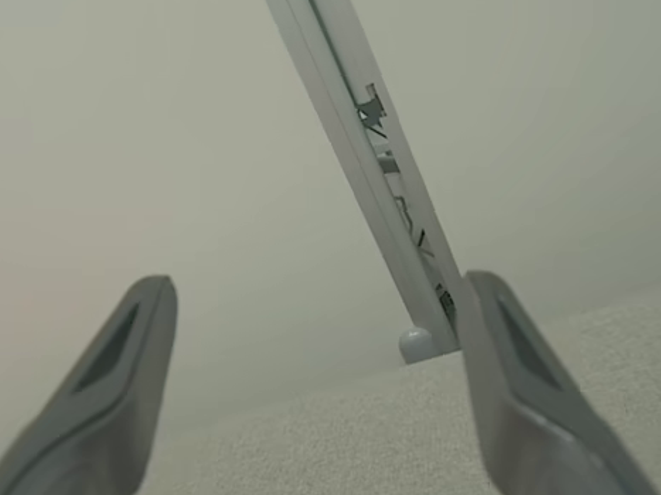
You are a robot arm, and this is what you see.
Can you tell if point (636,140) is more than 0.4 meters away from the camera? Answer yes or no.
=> yes
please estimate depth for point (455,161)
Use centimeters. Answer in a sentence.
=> The depth of point (455,161) is 69.2 centimeters.
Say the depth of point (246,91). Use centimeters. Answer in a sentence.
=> Point (246,91) sits 67.7 centimeters from the camera.
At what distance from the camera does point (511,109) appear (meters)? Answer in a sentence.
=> Point (511,109) appears at a camera distance of 0.665 meters.
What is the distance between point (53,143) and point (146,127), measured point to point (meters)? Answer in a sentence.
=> In the real scene, point (53,143) and point (146,127) are separated by 0.104 meters, point to point.
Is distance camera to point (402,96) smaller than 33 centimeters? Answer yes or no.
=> no
